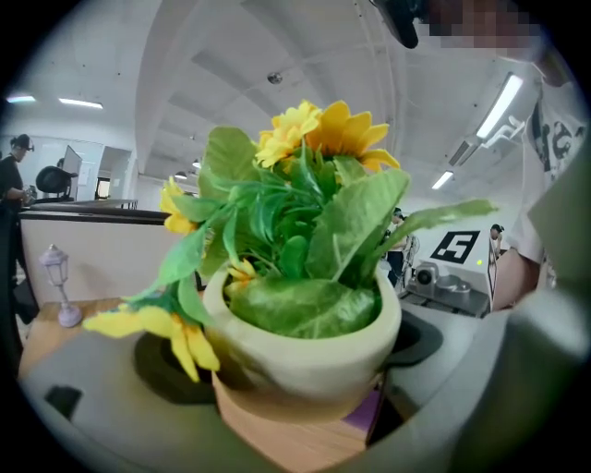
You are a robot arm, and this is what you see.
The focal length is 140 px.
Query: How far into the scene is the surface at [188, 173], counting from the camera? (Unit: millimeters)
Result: 4710 millimeters
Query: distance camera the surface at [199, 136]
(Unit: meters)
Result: 3.230 meters
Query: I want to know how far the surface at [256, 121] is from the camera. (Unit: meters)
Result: 3.041 meters
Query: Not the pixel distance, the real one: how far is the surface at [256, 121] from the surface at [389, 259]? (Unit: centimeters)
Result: 436.5 centimeters
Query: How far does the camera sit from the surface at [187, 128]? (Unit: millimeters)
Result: 2809 millimeters
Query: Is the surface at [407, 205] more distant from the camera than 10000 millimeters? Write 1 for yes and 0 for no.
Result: 0
